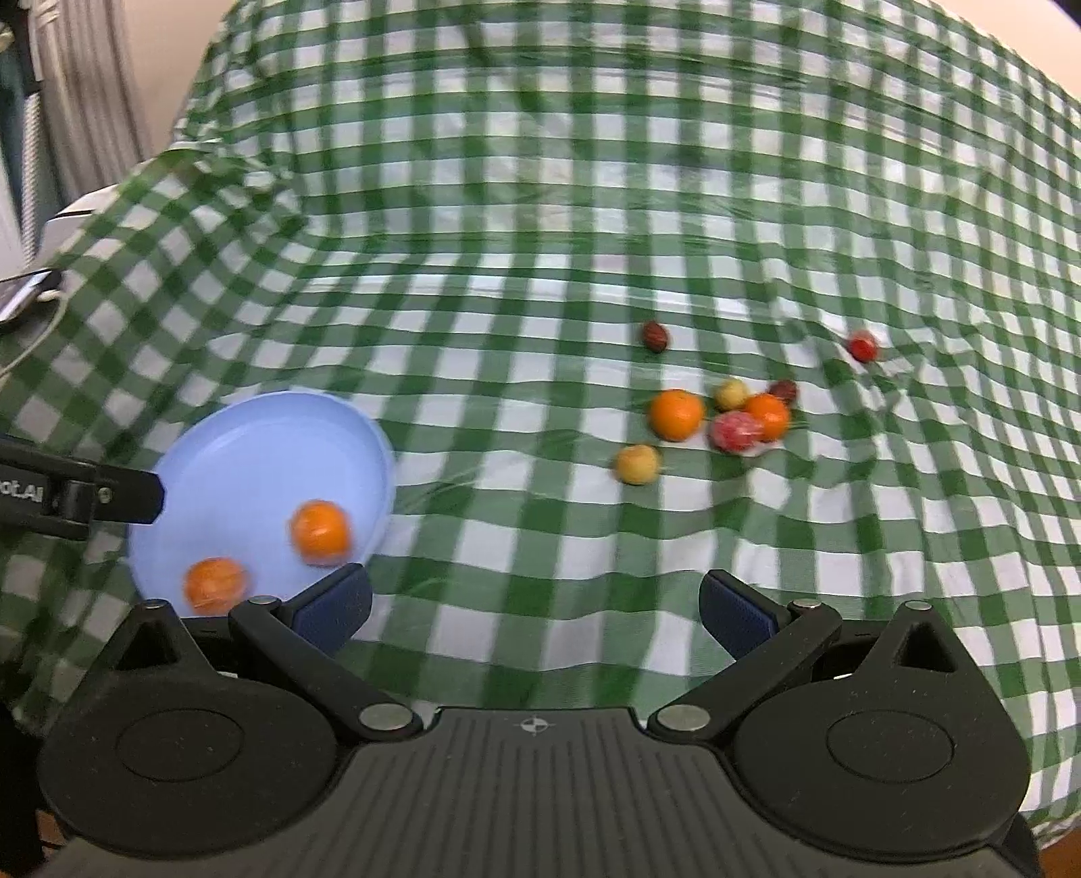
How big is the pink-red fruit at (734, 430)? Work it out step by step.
Physical span ~ 3.1 cm
Opposite edges: (734, 410), (734, 454)
Span in pixels = 454 - 410 = 44 px
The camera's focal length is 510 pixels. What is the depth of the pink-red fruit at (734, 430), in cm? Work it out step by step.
Depth = focal length * physical span / span in pixels = 510 * 3.1 / 44 = 35.9 cm
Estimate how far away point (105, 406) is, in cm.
30.1
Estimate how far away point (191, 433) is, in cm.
32.7
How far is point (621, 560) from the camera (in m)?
0.285
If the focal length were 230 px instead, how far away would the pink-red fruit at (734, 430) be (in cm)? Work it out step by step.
Depth = focal length * physical span / span in pixels = 230 * 3.1 / 44 = 16.2 cm
